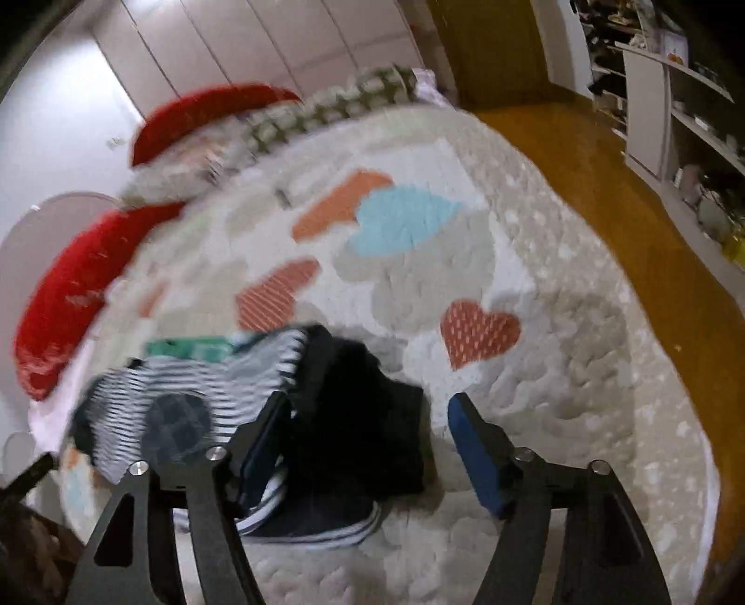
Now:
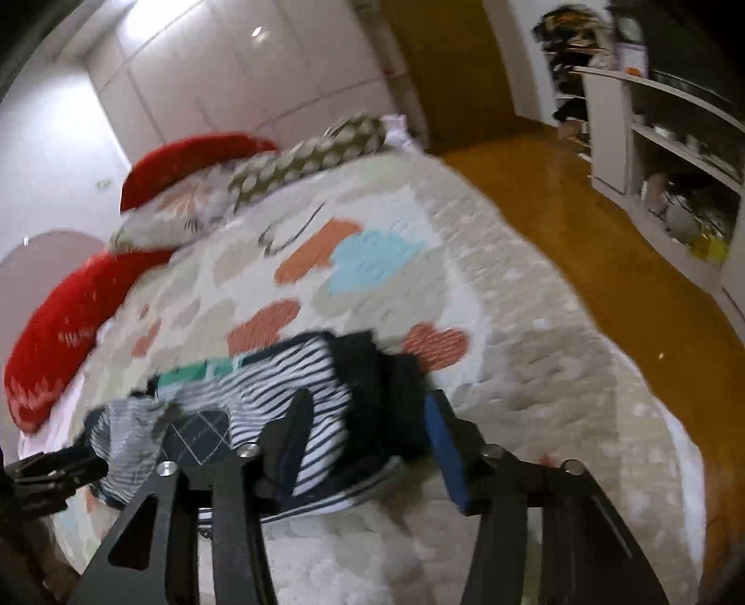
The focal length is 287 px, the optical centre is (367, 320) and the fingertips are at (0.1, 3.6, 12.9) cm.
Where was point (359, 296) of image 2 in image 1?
[389, 261]
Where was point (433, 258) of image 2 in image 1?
[475, 224]
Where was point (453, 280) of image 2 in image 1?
[501, 251]
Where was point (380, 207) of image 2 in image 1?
[413, 160]
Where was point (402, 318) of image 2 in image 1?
[441, 292]
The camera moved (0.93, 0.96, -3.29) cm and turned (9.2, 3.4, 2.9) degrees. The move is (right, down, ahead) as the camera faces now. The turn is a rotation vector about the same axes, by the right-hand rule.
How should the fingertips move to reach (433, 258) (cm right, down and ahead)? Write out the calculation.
In image 1: (475, 224)
Lens distortion: too large to triangulate
Depth ≈ 24.0 cm
Right of the camera ≈ 5.7 cm
Down from the camera ≈ -5.4 cm
Offset = (right, down, depth) − fingertips = (5.7, -5.4, 24.0) − (0.1, 3.6, 12.9) = (5.6, -9.0, 11.1) cm
Would closing now pinch that exact spot? no
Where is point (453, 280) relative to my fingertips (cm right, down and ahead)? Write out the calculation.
In image 1: (501, 251)
Lens distortion: too large to triangulate
Depth ≈ 21.5 cm
Right of the camera ≈ 6.7 cm
Down from the camera ≈ -3.1 cm
Offset = (right, down, depth) − fingertips = (6.7, -3.1, 21.5) − (0.1, 3.6, 12.9) = (6.6, -6.7, 8.6) cm
Would closing now pinch that exact spot? no
